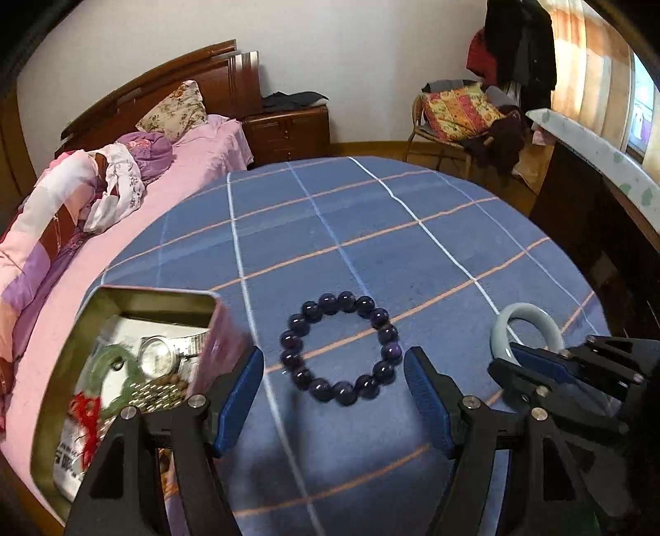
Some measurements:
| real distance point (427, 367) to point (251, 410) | 0.111 m |
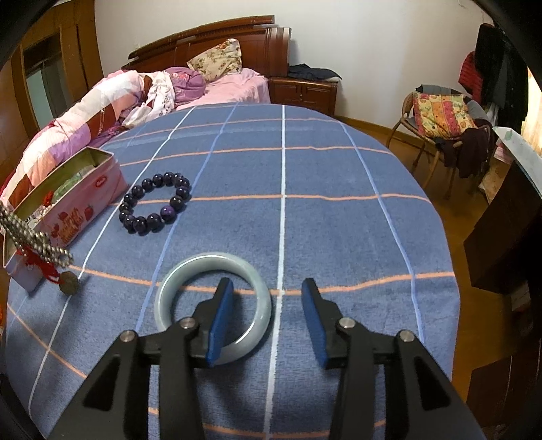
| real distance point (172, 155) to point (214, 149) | 0.061 m |
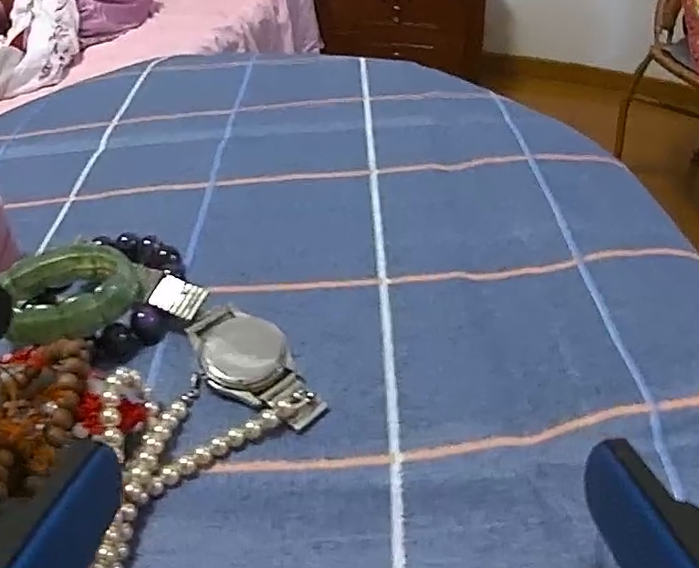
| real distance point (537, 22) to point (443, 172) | 1.894 m |
